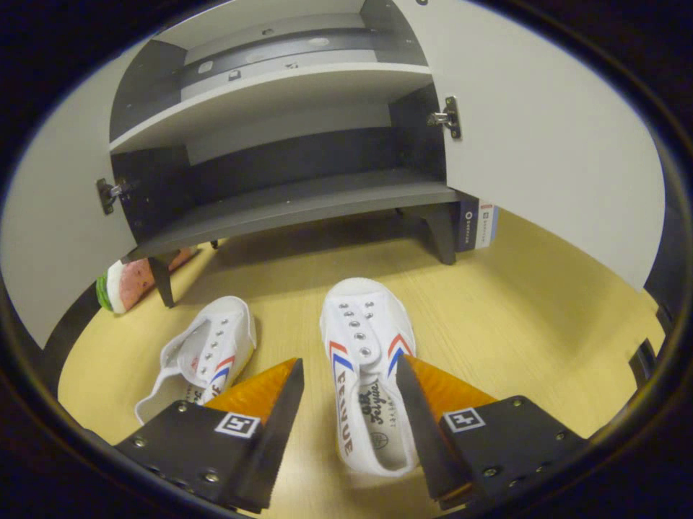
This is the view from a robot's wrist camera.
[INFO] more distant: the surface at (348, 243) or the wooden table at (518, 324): surface at (348, 243)
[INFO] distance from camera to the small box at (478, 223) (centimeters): 32
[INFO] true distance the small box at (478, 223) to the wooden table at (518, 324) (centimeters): 20
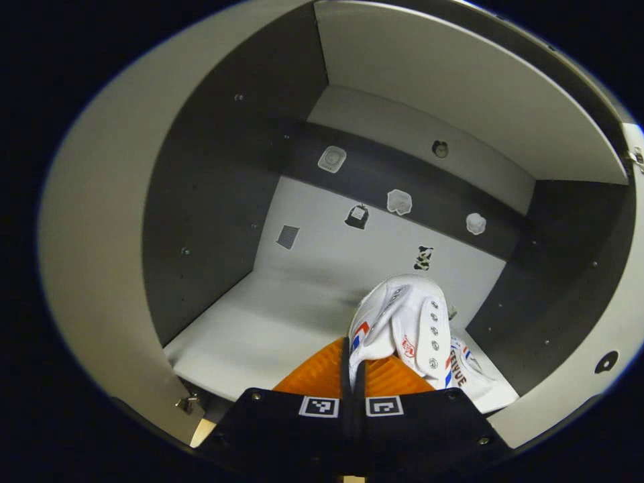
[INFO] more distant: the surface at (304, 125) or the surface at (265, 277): surface at (265, 277)
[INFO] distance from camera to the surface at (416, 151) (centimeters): 28
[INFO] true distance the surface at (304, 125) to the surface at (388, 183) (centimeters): 17
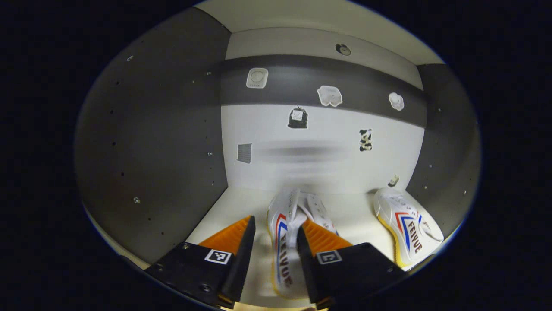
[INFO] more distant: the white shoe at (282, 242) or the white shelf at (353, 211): white shelf
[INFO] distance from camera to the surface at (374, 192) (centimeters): 26
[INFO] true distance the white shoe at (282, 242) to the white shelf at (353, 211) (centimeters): 18
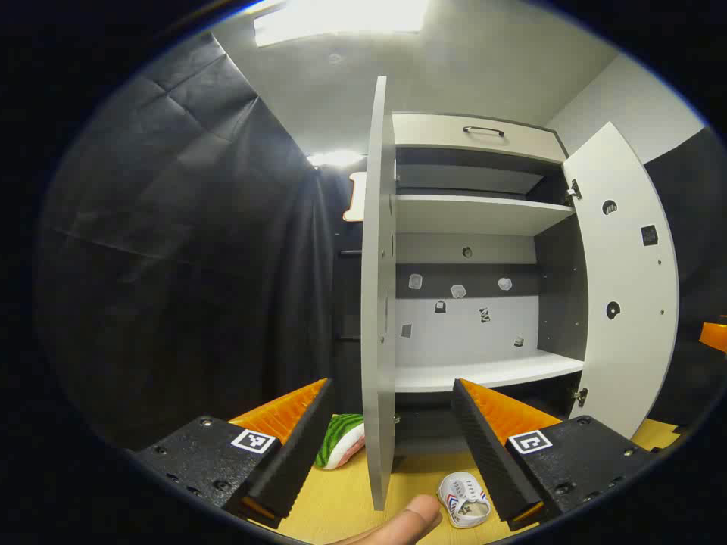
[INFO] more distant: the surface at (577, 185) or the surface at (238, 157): surface at (238, 157)
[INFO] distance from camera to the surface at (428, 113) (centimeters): 52
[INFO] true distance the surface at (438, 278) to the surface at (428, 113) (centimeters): 55
